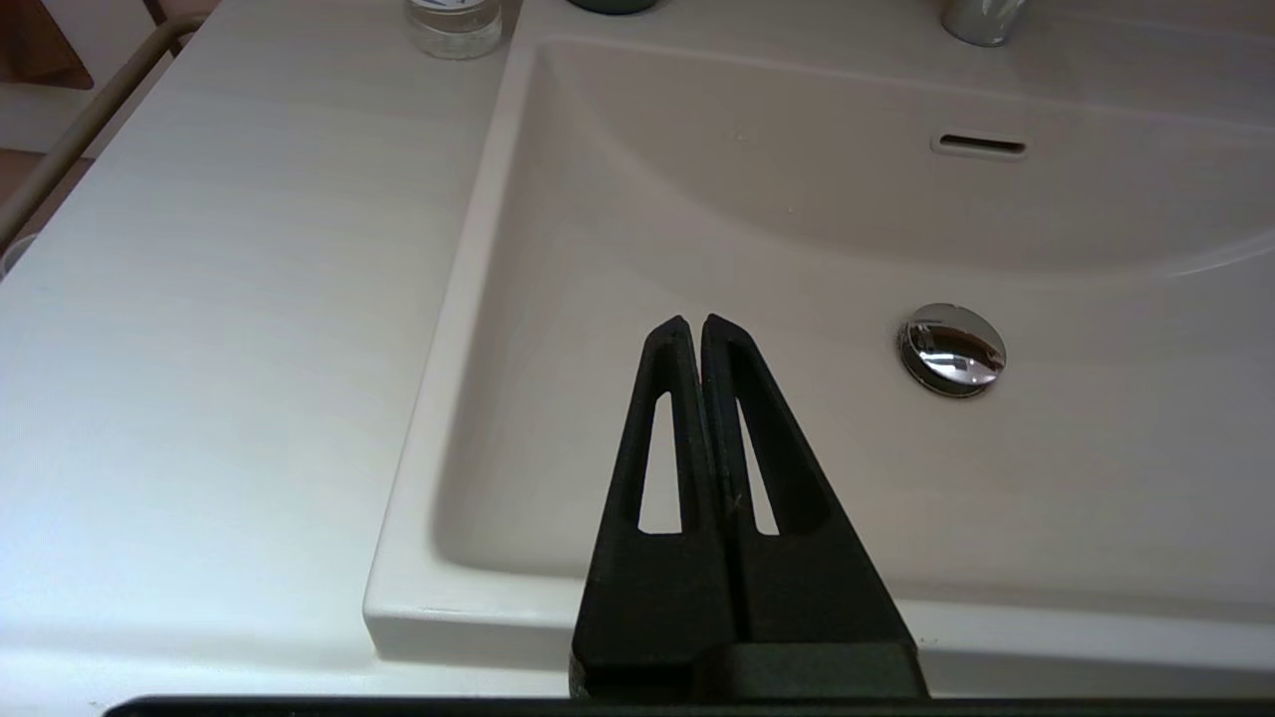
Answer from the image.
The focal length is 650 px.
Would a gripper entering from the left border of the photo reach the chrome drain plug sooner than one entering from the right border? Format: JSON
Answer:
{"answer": "no"}
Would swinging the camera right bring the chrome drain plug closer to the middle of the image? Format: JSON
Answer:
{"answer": "yes"}
